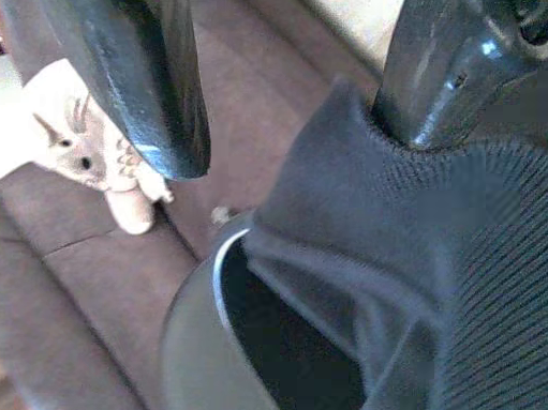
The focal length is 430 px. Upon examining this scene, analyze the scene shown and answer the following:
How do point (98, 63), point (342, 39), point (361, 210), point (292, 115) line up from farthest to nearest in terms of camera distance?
point (342, 39) → point (292, 115) → point (361, 210) → point (98, 63)

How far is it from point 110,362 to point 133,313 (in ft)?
0.385

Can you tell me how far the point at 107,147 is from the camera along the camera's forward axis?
74.6 cm

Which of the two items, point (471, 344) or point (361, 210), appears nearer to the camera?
point (471, 344)

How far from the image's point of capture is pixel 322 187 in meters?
0.121

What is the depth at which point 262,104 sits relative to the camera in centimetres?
65.9

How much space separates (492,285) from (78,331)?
1026 mm

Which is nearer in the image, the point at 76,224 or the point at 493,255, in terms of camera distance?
the point at 493,255

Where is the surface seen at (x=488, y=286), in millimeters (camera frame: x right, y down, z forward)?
(36, 14, 71)

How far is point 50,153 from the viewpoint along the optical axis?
2.380 ft

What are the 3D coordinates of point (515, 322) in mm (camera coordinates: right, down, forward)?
(39, 19, 67)

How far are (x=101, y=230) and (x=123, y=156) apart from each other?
29.3 centimetres

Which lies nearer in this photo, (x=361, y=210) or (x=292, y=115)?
(x=361, y=210)

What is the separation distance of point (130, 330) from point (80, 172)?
373mm

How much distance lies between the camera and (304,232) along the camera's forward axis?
0.129 metres

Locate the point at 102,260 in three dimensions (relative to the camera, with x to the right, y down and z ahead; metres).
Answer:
(-0.389, 0.126, 0.972)

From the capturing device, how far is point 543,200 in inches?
2.68

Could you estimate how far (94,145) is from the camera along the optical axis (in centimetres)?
74.0

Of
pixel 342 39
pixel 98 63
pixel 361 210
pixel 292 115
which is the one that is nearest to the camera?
pixel 98 63

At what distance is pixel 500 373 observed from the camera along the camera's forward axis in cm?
6.6

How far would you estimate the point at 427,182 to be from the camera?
0.084 metres

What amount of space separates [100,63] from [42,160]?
2.572 feet

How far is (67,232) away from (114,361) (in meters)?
0.312
